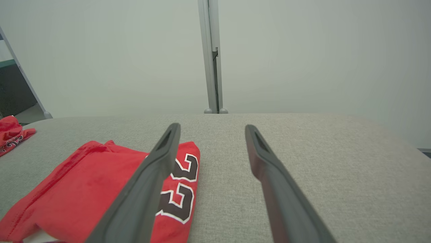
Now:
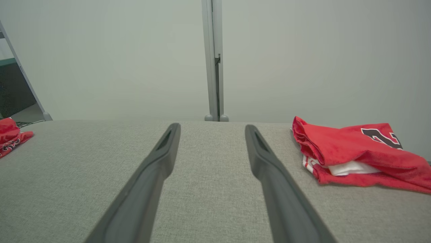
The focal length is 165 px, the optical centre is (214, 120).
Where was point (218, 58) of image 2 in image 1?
[215, 51]
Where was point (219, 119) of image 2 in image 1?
[218, 112]
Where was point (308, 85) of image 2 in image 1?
[305, 76]
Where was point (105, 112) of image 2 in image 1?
[105, 110]
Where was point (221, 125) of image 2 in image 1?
[220, 117]
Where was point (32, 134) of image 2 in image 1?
[34, 131]
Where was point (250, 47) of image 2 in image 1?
[247, 40]
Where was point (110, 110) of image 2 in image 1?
[111, 108]
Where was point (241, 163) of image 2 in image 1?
[240, 150]
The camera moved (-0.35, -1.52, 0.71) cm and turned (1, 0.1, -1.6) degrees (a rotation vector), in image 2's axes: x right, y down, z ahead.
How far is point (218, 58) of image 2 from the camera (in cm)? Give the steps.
In image 1: (215, 51)
Lens distortion: small
Corrected for the turn = (215, 51) rotated by (-1, -0.1, 1.6) degrees = (217, 54)
Shift in y = 54 - 58 = -4 px, too small to triangulate
Estimated depth ≈ 64.5 cm
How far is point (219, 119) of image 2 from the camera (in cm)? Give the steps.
In image 1: (218, 112)
Lens distortion: small
Corrected for the turn = (218, 112) rotated by (-1, -0.1, 1.6) degrees = (218, 115)
Shift in y = 115 - 119 = -4 px, too small to triangulate
Estimated depth ≈ 78.3 cm
